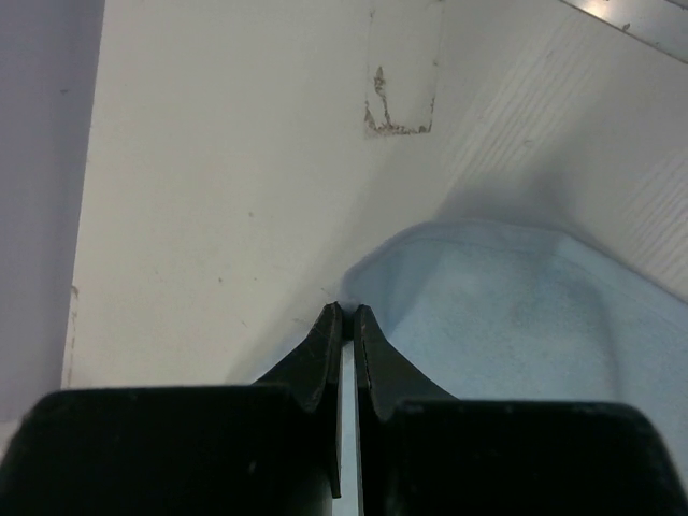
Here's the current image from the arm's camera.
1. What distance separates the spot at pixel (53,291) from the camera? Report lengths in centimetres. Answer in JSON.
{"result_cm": 49.8}
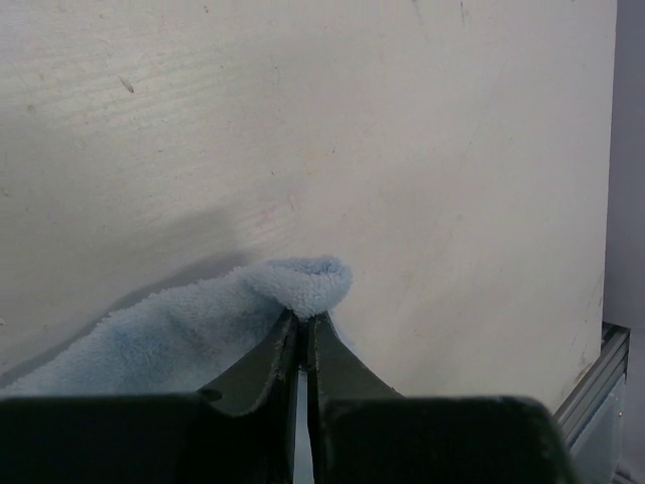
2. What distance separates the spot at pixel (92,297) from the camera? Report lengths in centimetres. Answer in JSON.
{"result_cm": 14.3}
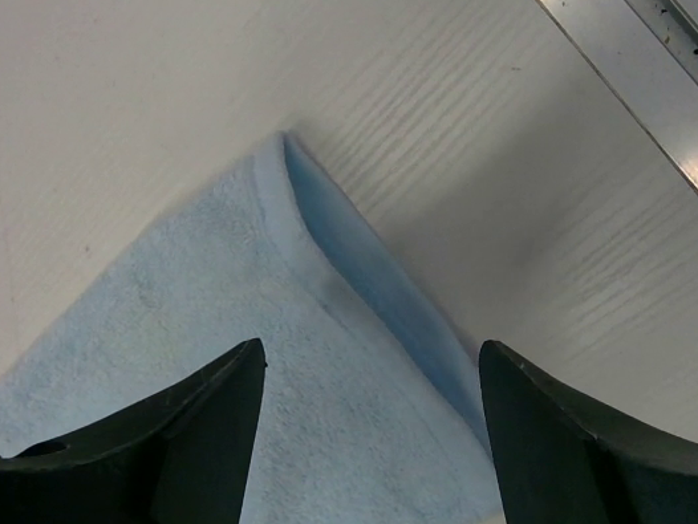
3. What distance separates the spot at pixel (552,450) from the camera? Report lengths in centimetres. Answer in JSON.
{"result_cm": 8.6}
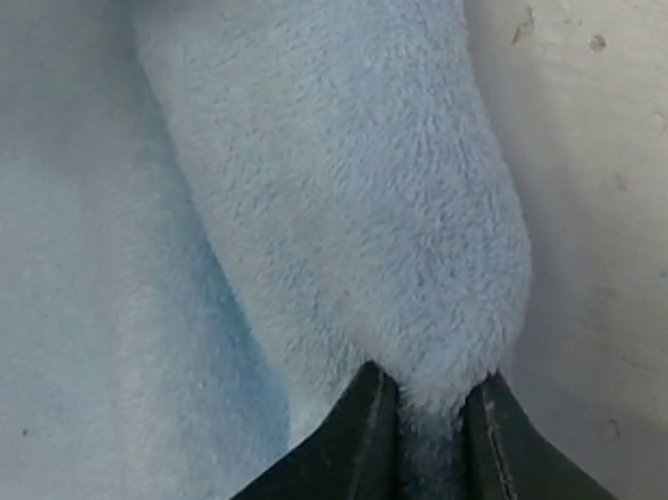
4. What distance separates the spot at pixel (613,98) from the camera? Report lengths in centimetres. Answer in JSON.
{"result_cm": 15.2}
